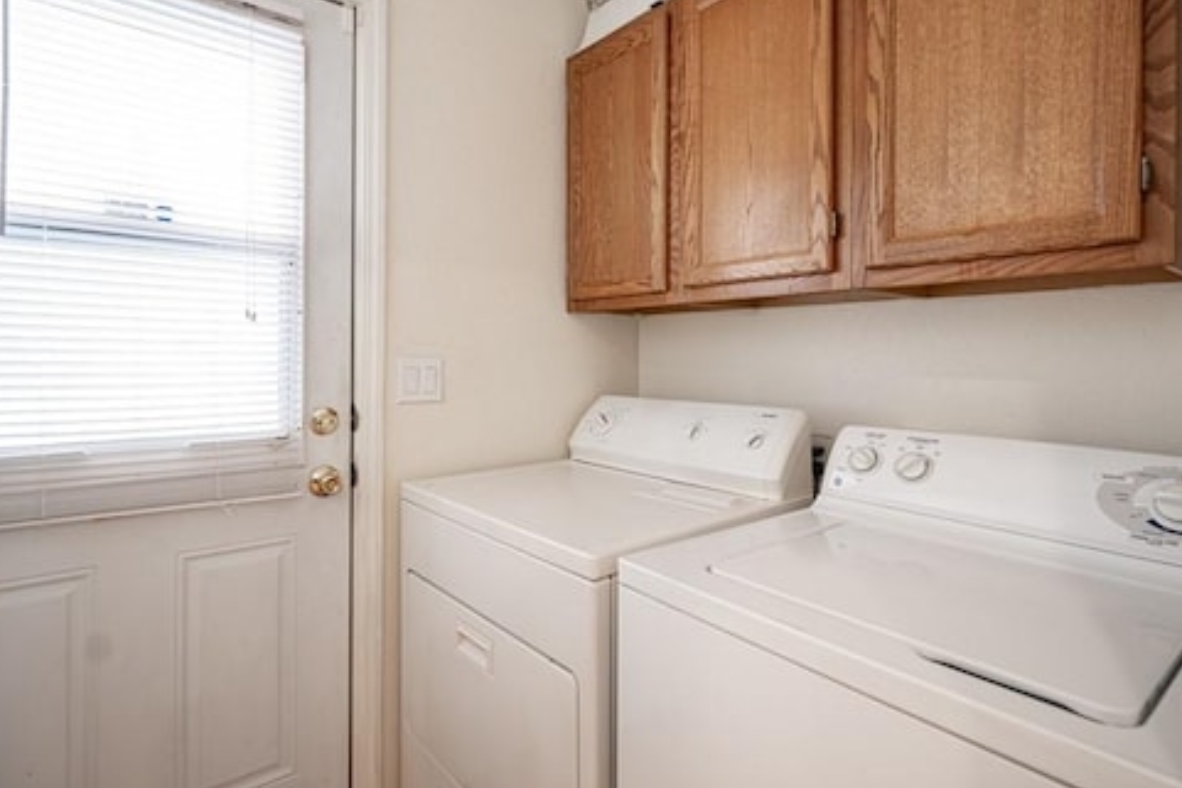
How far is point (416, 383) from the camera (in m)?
1.710
